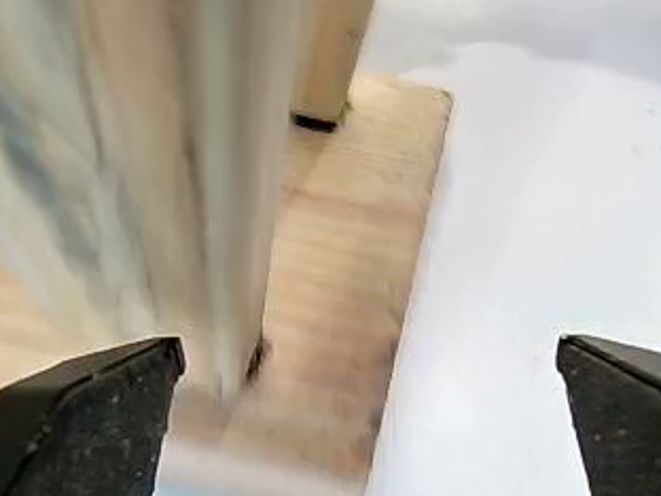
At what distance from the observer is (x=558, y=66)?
0.898 ft

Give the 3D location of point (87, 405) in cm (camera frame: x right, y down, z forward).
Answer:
(-2.8, 1.8, 7.4)

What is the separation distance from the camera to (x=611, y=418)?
0.080m

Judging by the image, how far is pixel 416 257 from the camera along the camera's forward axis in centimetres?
19.5

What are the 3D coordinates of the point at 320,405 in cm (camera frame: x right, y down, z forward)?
(-0.2, 4.1, 16.1)

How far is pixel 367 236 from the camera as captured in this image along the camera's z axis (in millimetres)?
198

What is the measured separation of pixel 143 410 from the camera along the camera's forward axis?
0.088 m

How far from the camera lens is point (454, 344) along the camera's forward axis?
0.187 metres

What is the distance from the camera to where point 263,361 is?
0.546 feet

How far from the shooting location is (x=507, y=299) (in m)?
0.200

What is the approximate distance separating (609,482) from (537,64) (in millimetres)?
226

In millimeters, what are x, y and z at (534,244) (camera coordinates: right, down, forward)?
(69, -1, 215)

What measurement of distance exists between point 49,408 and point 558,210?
194 millimetres

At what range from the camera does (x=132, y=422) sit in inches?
3.36

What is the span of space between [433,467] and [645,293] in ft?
0.315

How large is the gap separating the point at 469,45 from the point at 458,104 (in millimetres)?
39

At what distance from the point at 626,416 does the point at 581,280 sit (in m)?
0.139

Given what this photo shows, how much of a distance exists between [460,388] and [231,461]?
0.067m
